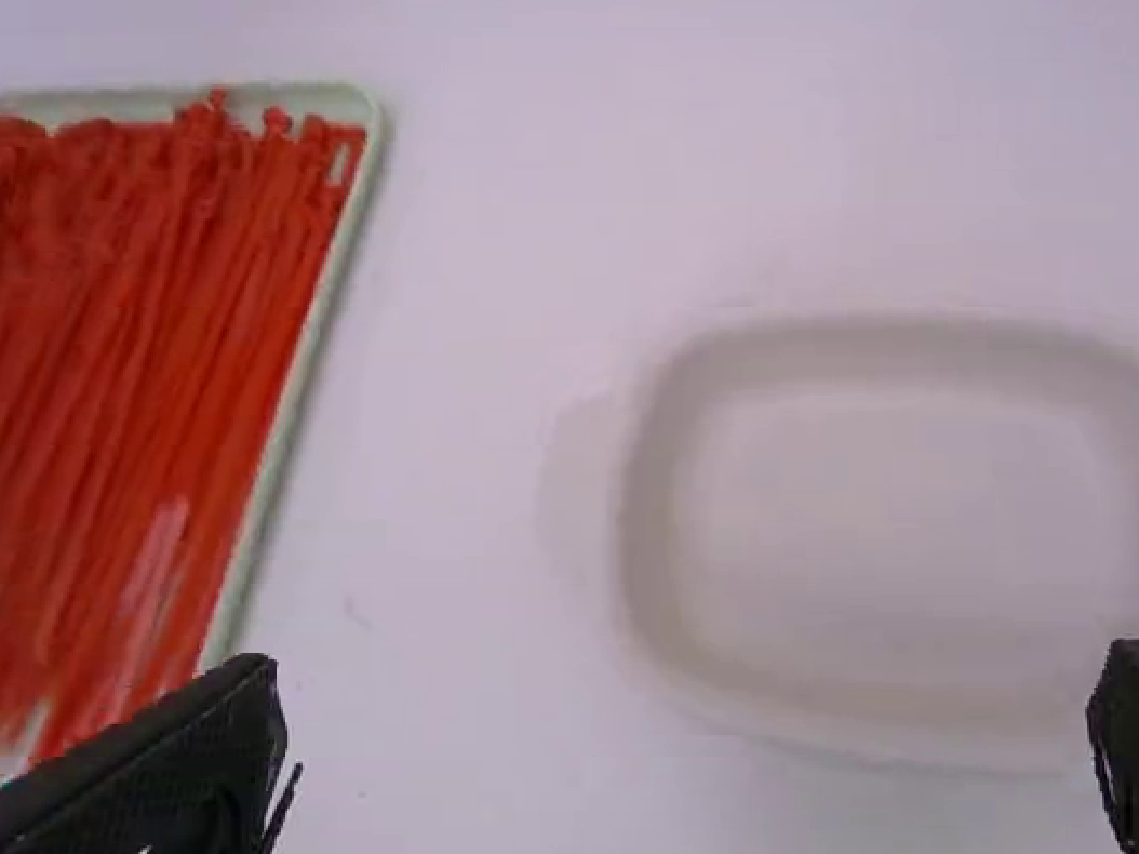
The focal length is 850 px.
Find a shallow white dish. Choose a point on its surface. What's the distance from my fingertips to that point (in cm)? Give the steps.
Where the fingertips would meet: at (693, 696), depth ≈ 9.5 cm
Shallow white dish: at (893, 532), depth ≈ 30.1 cm
Ahead = object depth - fingertip depth = 30.1 - 9.5 = 20.6 cm
Right of the fingertips ≈ 7.2 cm
Down from the fingertips ≈ 1.7 cm
Straight-line distance = √(ahead² + right² + down²) = √(20.6² + 7.2² + 1.7²) = 21.9 cm
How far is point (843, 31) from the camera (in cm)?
39.9
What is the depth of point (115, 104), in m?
0.455
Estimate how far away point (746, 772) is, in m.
0.281
